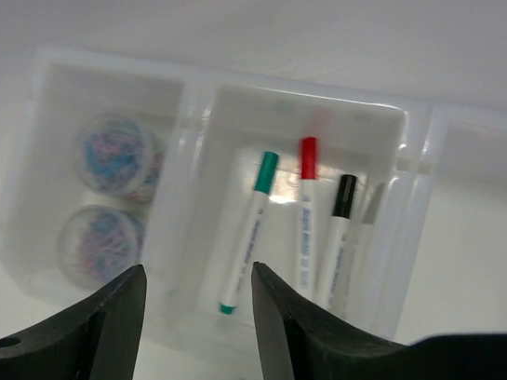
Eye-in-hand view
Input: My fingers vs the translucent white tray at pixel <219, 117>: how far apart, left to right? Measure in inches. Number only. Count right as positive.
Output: +0.4
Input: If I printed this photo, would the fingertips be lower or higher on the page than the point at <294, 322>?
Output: higher
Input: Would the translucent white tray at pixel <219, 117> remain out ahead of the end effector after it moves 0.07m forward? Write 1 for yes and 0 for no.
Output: 1
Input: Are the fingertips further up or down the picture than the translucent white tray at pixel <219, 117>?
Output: down
